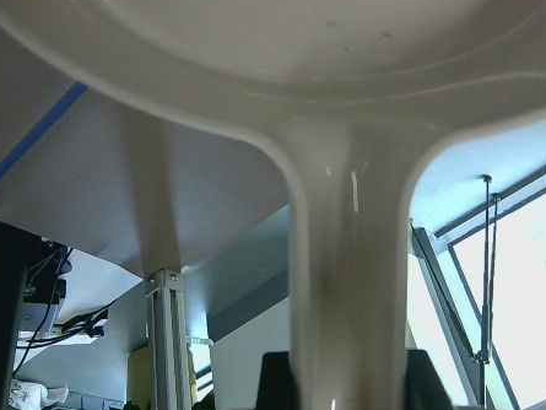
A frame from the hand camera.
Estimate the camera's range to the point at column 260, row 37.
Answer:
Approx. 18.9 centimetres
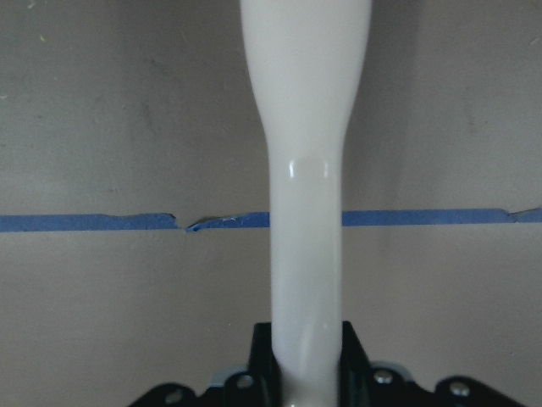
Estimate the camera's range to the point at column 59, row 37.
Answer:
Approx. 16.8 centimetres
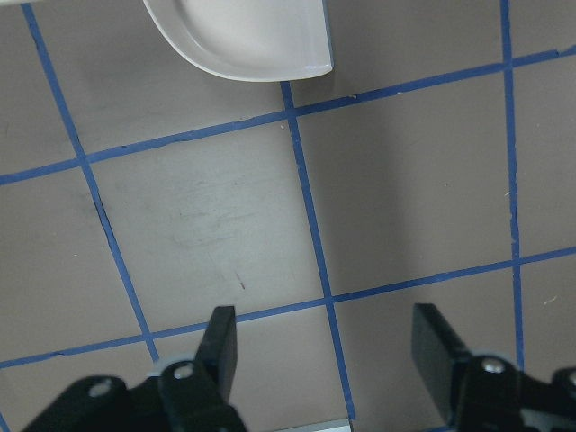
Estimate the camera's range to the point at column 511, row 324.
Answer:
Approx. 55.6 centimetres
